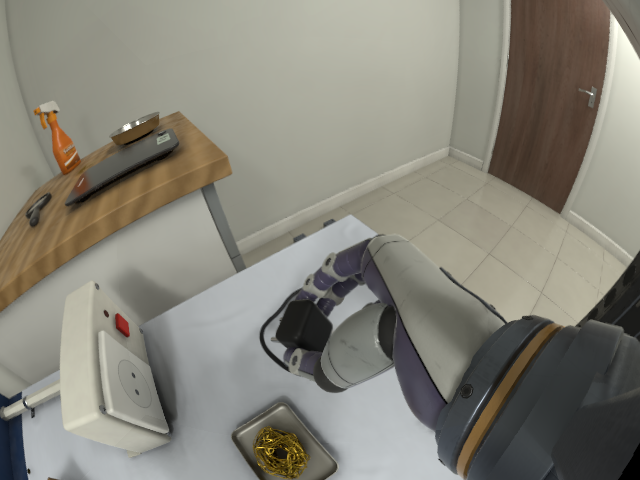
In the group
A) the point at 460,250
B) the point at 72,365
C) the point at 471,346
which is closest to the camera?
the point at 471,346

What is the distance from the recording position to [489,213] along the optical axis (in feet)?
5.108

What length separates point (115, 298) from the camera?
1.009 ft

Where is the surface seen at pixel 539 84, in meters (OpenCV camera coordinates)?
(1.617, -1.146, 1.159)

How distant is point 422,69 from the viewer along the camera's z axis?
4.844 ft

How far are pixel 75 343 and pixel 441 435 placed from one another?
272mm

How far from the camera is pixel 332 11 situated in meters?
0.938

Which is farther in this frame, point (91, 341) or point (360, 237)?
point (360, 237)

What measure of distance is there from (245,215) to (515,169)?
2147 mm

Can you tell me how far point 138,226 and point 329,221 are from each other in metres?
1.277

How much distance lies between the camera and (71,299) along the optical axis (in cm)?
18.1

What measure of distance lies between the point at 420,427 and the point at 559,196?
2273 millimetres

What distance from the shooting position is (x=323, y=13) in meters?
0.926

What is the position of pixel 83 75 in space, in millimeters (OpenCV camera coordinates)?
(-885, -615, 528)

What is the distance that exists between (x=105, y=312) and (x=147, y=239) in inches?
5.17

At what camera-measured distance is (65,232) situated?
22.6cm

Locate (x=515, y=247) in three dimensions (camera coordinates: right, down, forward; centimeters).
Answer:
(122.8, 4.7, 129.9)

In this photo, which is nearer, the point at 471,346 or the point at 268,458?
the point at 471,346

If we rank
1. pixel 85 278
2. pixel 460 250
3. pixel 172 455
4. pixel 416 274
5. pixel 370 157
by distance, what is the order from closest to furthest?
1. pixel 416 274
2. pixel 172 455
3. pixel 85 278
4. pixel 460 250
5. pixel 370 157

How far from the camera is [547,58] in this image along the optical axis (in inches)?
38.76

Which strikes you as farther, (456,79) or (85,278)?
(456,79)

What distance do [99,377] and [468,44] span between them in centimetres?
259.0

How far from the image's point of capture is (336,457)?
171 mm
